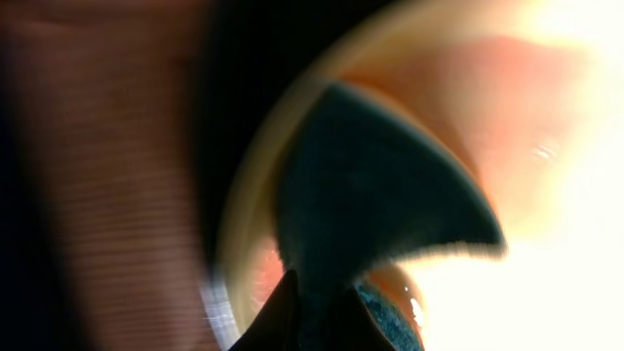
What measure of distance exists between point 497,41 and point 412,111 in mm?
30

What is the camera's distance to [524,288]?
0.11m

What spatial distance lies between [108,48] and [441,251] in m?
0.13

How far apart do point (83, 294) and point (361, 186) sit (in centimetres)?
12.2

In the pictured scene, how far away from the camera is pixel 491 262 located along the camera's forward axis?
0.355ft

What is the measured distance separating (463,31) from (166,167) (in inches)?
4.09

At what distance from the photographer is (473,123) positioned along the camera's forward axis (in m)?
0.10

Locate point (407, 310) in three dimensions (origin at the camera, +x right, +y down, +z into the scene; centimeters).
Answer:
(3.4, 4.9, 11.6)

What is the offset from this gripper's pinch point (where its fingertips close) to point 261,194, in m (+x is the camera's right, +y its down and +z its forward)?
(-0.017, -0.027, 0.014)

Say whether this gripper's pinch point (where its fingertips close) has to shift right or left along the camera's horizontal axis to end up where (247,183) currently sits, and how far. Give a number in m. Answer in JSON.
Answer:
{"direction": "left", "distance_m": 0.022}

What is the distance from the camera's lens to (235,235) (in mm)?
114

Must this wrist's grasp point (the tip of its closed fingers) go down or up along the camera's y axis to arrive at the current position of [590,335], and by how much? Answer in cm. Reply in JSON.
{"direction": "down", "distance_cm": 2.3}

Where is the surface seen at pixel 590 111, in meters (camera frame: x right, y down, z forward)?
(0.082, -0.019, 0.093)

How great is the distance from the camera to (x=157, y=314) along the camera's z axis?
0.13 metres

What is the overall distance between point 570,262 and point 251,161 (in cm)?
11.3

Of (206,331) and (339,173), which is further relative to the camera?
(206,331)

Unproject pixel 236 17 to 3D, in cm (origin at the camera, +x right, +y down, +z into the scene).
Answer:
(-2.3, -4.8, 9.5)

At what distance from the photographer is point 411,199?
10.4cm

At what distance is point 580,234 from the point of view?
4.04 inches

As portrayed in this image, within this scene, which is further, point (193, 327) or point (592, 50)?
point (193, 327)

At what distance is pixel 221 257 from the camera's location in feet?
0.39

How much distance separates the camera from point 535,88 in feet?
0.30

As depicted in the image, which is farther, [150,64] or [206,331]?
[206,331]

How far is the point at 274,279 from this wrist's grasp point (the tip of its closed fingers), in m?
0.02

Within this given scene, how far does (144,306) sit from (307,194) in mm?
85
